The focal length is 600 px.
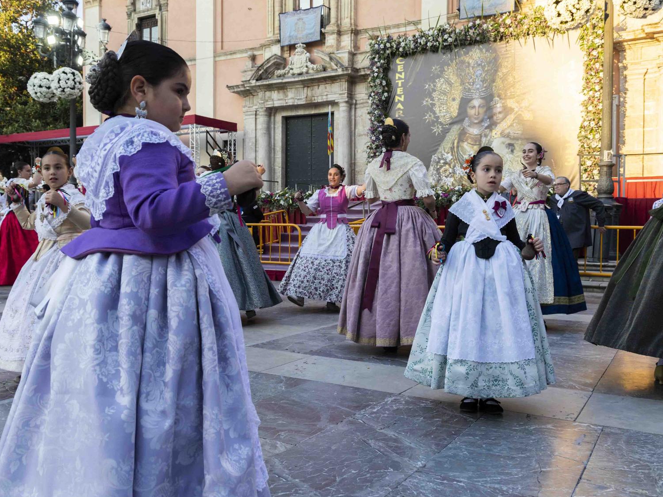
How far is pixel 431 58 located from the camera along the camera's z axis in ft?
47.5

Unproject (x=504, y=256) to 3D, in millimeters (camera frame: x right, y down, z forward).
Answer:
(978, 45, 3364)

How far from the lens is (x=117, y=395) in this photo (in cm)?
156

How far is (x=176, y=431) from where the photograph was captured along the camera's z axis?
5.32 ft

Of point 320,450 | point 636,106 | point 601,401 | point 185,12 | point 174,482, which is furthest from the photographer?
point 185,12

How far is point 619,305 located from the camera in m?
3.91

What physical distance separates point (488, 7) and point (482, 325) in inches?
503

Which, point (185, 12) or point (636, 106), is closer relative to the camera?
point (636, 106)

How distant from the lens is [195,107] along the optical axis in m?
19.3

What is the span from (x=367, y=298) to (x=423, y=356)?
147 centimetres

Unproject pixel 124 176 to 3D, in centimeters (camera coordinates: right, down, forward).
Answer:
(-55, -19, 162)

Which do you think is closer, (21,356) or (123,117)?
(123,117)

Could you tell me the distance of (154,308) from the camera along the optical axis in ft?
5.35

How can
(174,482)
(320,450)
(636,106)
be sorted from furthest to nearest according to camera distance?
(636,106)
(320,450)
(174,482)

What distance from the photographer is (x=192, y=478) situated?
64.7 inches

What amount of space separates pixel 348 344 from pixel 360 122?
12214 millimetres

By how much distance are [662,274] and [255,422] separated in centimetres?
296

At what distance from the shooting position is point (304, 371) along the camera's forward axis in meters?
4.28

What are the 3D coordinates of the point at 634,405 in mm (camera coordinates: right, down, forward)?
(1762, 912, 3443)

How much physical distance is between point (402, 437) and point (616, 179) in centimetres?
1080

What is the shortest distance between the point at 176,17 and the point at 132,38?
778 inches

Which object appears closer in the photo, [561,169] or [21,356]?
[21,356]

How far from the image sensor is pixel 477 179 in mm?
3593
